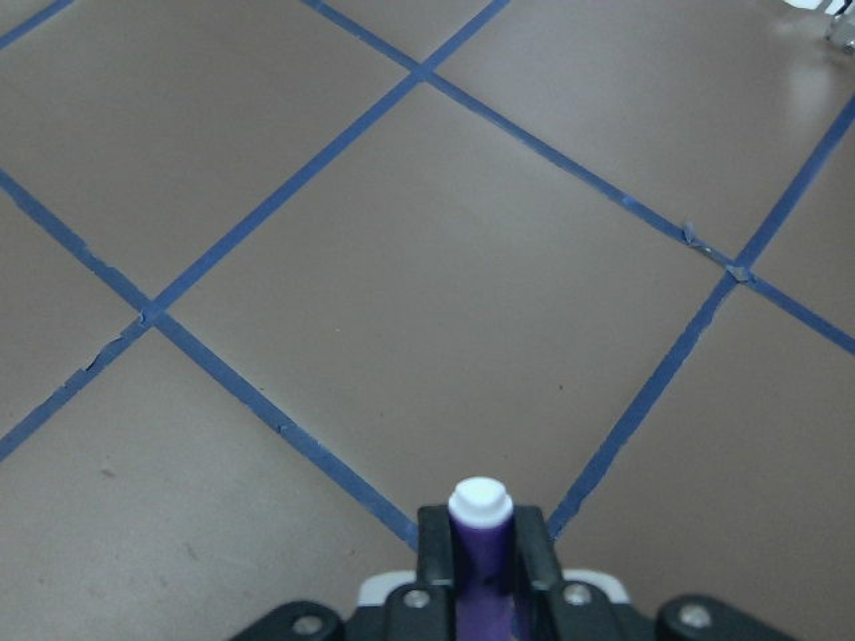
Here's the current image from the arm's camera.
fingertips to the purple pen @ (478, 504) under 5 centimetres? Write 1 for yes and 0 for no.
1
